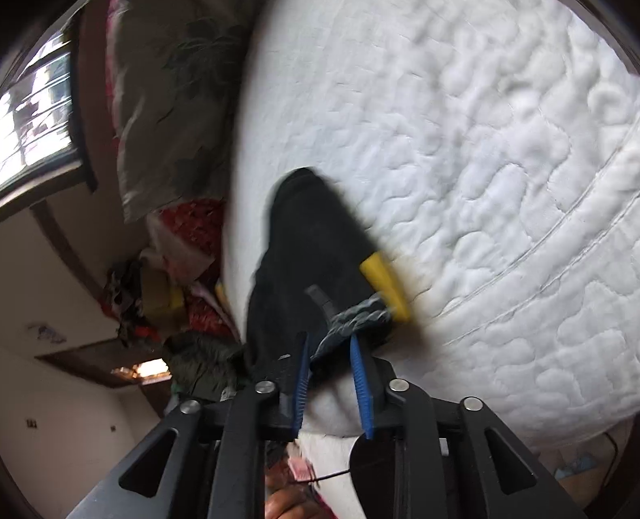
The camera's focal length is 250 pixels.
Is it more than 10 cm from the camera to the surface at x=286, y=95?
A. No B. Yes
B. Yes

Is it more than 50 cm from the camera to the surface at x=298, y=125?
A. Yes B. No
B. No

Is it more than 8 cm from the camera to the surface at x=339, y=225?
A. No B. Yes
B. Yes

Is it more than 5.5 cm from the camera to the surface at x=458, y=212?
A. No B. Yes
B. Yes

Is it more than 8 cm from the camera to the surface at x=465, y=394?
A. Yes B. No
A. Yes

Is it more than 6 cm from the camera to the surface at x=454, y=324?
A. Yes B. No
A. Yes

